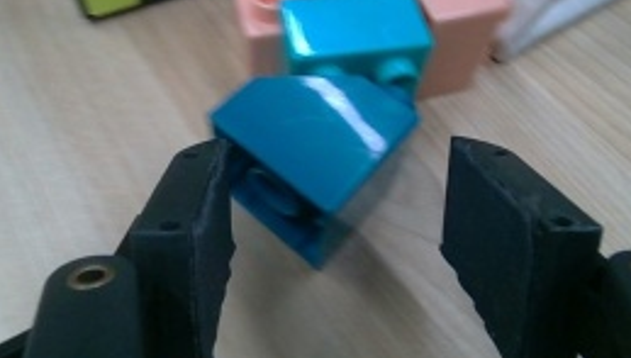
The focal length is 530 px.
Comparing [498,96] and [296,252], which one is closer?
[296,252]

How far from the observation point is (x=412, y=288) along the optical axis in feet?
0.406

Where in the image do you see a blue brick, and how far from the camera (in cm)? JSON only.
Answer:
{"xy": [315, 147], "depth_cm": 9.2}

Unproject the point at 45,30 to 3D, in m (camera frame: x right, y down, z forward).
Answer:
(-0.080, -0.044, 0.151)

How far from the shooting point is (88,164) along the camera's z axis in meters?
0.133

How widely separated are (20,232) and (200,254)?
78mm

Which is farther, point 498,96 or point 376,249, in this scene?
point 498,96

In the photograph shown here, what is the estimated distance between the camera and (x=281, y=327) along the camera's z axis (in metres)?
0.118

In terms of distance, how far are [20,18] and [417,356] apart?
14.5cm

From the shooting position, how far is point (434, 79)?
140 mm

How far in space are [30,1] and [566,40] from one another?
16.5 centimetres

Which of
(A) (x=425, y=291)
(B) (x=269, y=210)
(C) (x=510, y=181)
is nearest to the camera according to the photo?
(C) (x=510, y=181)

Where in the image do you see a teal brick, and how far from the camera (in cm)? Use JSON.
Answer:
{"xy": [359, 25], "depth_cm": 11.7}

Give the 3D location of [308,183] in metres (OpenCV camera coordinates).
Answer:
(-0.001, 0.001, 0.089)

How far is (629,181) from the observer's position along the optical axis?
0.461ft

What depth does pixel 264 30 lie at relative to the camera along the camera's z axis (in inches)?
5.14

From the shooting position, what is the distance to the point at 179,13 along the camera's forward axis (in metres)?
0.158

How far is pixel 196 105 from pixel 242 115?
2.07 inches

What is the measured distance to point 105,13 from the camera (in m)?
0.150
